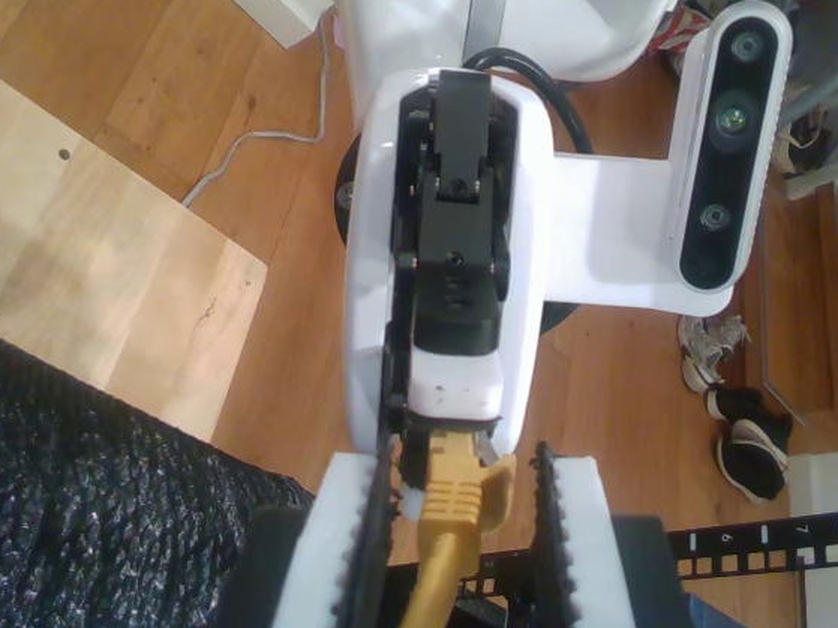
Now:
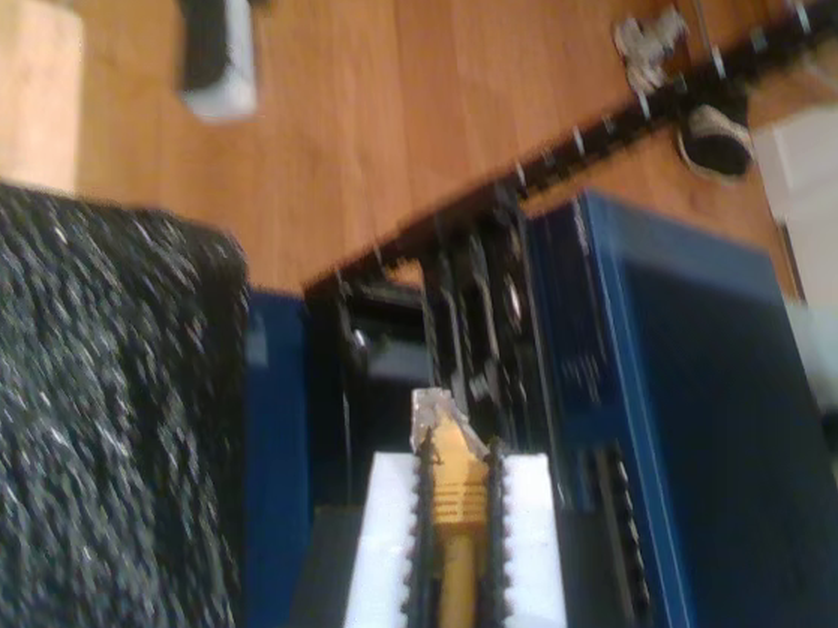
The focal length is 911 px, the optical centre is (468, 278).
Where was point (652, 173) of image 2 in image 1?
[686, 468]
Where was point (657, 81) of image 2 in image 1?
[709, 380]
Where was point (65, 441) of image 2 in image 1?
out of view
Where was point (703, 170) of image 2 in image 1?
[735, 483]
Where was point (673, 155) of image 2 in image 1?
[709, 455]
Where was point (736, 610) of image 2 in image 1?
out of view
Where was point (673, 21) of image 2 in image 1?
[737, 328]
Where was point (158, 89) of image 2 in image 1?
hidden
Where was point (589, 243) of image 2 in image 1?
out of view
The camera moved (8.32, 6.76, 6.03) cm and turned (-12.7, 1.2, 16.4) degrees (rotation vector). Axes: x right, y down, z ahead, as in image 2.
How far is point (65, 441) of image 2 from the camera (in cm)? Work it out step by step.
Same point in image 1: out of view, so can't triangulate
Depth ≈ 47.3 cm
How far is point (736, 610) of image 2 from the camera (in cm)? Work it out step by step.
Same point in image 1: out of view, so can't triangulate
Depth ≈ 47.0 cm
